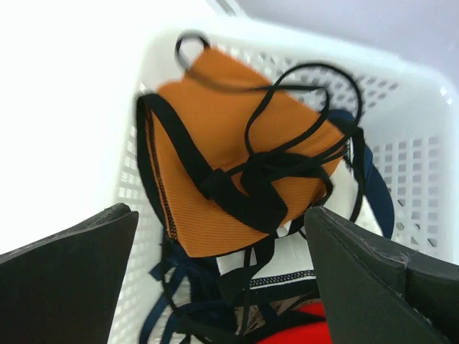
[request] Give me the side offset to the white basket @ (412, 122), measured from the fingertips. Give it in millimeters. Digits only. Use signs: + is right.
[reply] 164
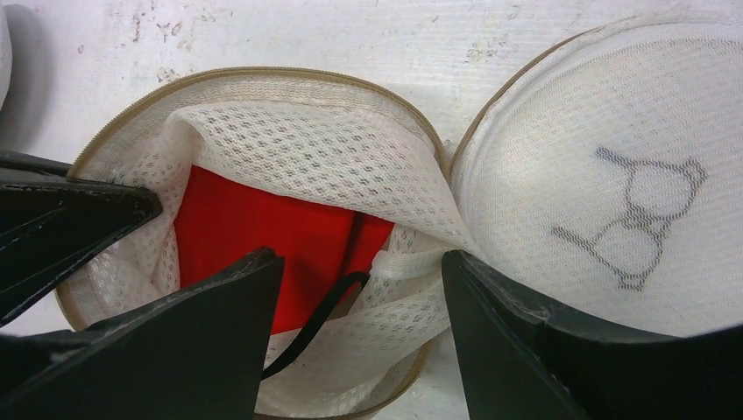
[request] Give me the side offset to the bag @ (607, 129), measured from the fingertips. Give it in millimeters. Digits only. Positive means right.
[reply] 103
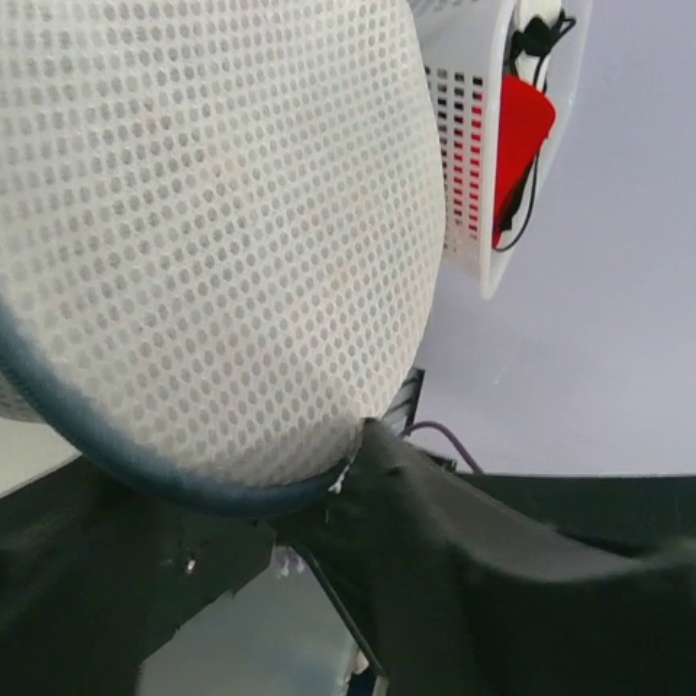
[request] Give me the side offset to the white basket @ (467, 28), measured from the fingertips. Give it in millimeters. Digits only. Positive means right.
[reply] 122
